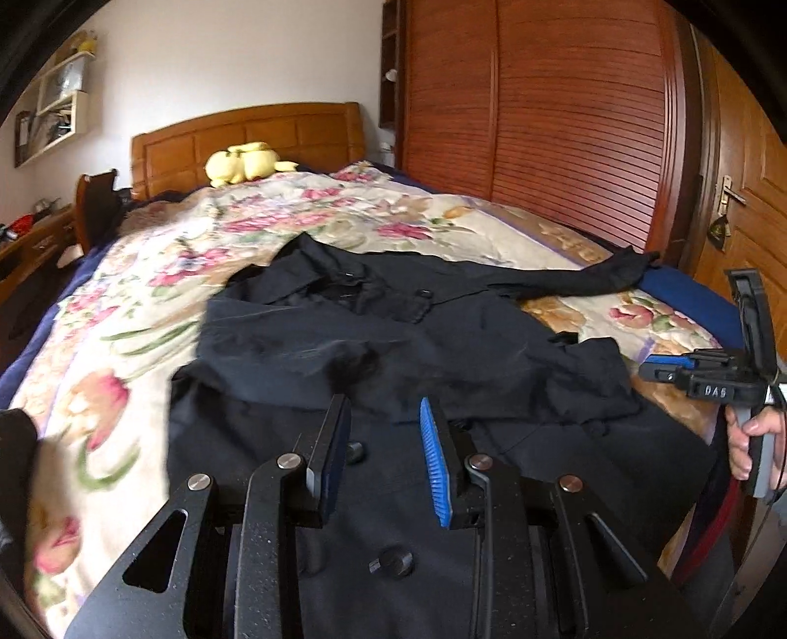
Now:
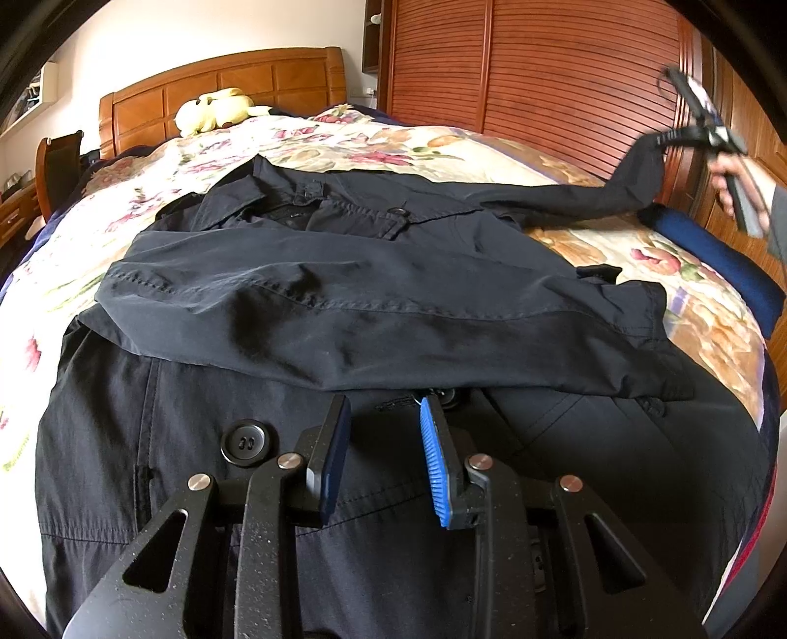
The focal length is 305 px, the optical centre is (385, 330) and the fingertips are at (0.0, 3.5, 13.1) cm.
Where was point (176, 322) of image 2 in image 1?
[283, 380]
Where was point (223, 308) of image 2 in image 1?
[321, 374]
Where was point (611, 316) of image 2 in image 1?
[572, 367]
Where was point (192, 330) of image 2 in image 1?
[300, 387]
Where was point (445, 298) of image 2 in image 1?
[459, 366]
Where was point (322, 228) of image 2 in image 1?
[370, 309]
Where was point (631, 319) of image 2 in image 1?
[587, 367]
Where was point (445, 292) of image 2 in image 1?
[458, 361]
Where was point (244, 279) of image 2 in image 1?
[328, 353]
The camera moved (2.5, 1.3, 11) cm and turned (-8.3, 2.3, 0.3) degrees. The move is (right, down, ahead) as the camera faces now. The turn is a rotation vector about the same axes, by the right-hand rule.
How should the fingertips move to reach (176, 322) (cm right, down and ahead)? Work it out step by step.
Same point in image 1: (283, 380)
Lens distortion: too large to triangulate
Depth ~ 14.7 cm
Right of the camera ~ -12.2 cm
Down from the camera ~ -0.5 cm
Offset = (right, down, depth) - fingertips = (-12.2, -0.5, 14.7) - (0.0, 3.5, 13.1) = (-12.2, -4.0, 1.6) cm
Would closing now pinch that exact spot? no
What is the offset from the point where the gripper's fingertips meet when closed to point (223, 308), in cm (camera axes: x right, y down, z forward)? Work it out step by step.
Same point in image 1: (321, 374)
Lens distortion: too large to triangulate
Depth ~ 15.0 cm
Right of the camera ~ -8.9 cm
Down from the camera ~ -1.2 cm
Offset = (right, down, depth) - fingertips = (-8.9, -1.2, 15.0) - (0.0, 3.5, 13.1) = (-8.9, -4.7, 1.9) cm
Would closing now pinch that exact spot? no
